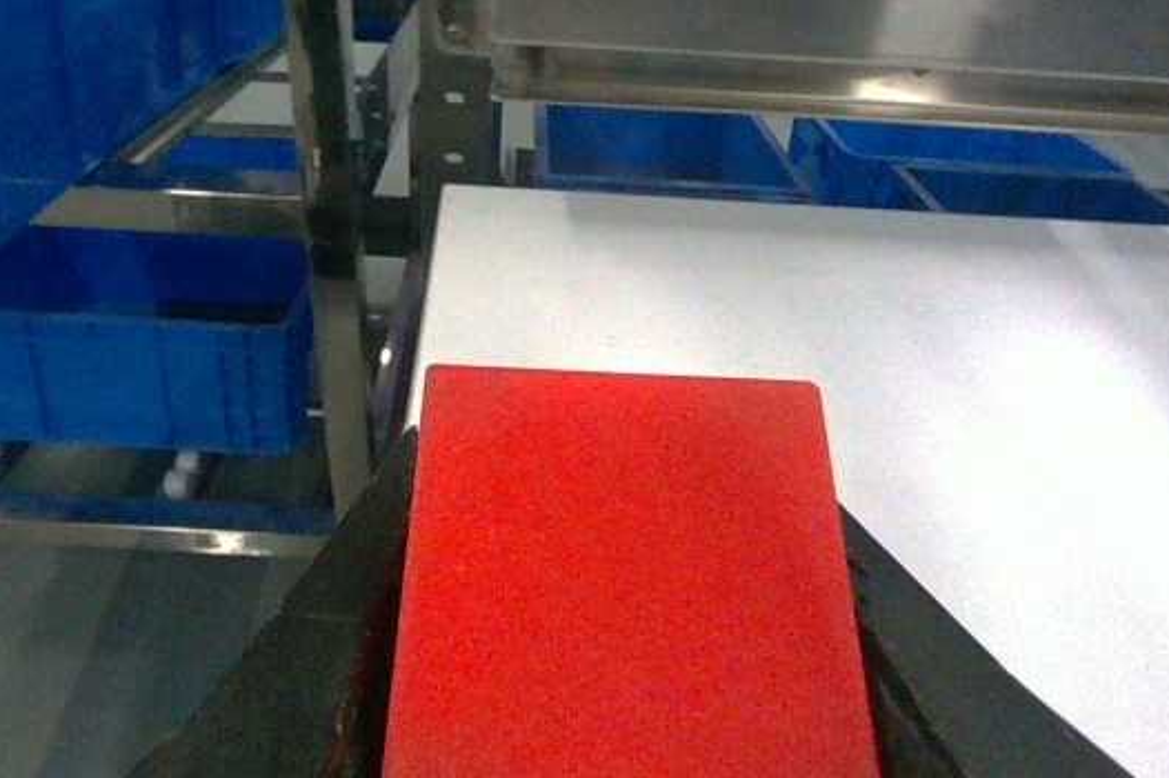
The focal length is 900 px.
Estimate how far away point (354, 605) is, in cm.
6.8
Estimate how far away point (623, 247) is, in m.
0.510
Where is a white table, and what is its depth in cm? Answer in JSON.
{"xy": [847, 312], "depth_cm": 47.3}
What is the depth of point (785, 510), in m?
0.072
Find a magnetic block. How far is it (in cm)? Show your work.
Location: (625, 576)
Edge pixels: (403, 572), (847, 572)
Span in the image = 847 - 403 = 444 px
True span ≈ 3.5 cm
Depth = focal length × true span / span in the image = 900 × 3.5 / 444 = 7.1 cm
